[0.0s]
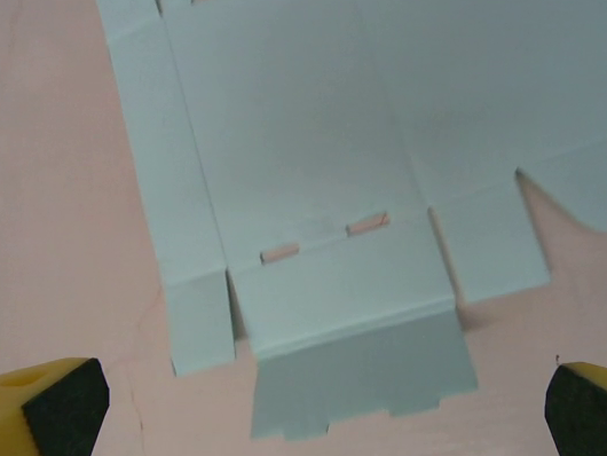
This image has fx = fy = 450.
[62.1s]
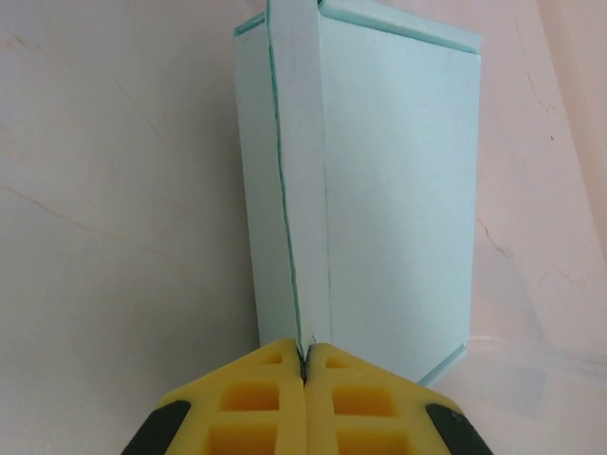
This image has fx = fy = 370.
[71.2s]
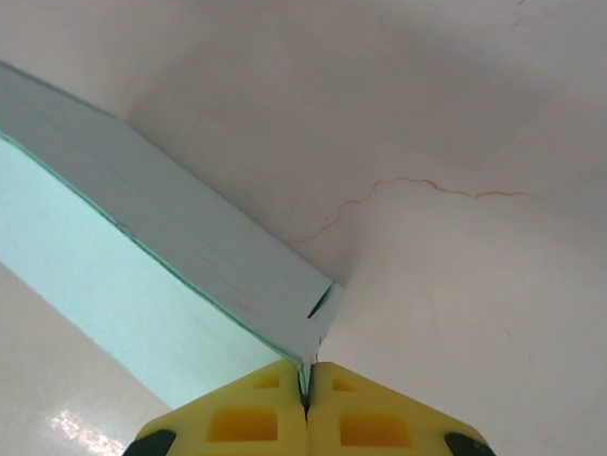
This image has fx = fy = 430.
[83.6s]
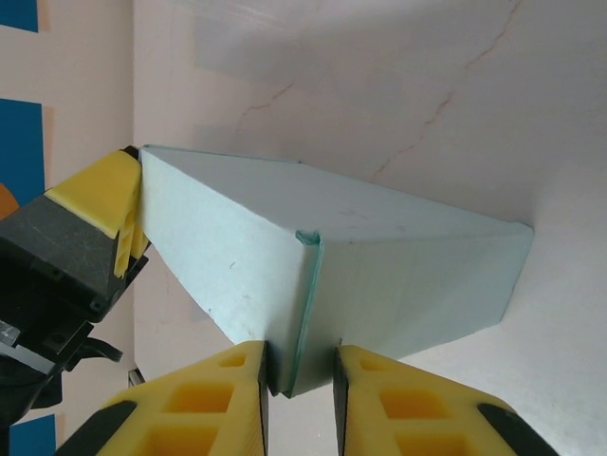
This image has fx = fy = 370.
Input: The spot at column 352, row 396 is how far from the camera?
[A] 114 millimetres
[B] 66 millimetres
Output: B
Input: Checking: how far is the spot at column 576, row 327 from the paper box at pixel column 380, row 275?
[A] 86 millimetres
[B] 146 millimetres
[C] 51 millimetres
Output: A
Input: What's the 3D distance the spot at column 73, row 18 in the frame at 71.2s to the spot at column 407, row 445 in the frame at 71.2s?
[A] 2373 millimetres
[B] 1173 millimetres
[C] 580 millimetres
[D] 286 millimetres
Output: D
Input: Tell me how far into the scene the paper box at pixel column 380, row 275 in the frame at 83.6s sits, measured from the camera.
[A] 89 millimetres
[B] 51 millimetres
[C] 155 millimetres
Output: A
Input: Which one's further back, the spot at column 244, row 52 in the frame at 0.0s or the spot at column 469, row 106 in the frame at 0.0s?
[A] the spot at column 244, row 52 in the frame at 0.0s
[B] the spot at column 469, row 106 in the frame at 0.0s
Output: A
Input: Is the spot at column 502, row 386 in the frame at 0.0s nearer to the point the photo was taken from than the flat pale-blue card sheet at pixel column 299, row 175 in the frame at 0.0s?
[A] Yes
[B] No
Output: A
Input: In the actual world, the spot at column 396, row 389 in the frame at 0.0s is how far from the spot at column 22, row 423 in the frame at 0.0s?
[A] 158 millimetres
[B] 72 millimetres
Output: A
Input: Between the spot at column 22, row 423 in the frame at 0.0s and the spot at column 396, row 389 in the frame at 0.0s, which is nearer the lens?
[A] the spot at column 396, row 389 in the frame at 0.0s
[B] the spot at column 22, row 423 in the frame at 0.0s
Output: B
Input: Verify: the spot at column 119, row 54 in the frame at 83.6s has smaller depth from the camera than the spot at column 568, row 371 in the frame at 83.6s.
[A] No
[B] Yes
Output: A
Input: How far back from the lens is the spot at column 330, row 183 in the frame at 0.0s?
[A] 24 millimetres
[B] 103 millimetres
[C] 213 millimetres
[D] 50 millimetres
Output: C
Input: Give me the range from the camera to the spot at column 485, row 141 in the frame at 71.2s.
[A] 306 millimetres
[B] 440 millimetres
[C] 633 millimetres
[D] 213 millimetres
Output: D
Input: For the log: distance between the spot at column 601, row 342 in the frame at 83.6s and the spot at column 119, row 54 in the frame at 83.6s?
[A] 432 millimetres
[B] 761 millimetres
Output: B
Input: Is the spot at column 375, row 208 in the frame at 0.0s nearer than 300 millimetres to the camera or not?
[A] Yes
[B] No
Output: A
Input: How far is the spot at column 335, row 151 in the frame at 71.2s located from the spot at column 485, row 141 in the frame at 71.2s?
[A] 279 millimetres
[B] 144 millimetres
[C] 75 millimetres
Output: C
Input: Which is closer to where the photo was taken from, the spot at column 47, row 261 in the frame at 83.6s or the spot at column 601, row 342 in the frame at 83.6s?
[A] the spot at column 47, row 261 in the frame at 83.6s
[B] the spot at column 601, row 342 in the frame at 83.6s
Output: B
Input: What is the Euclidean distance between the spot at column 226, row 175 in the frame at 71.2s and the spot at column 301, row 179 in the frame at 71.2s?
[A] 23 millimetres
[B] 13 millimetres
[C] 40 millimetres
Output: C
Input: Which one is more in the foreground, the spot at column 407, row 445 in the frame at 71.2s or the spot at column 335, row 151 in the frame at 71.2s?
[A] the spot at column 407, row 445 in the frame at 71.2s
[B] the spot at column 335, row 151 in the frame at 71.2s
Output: A
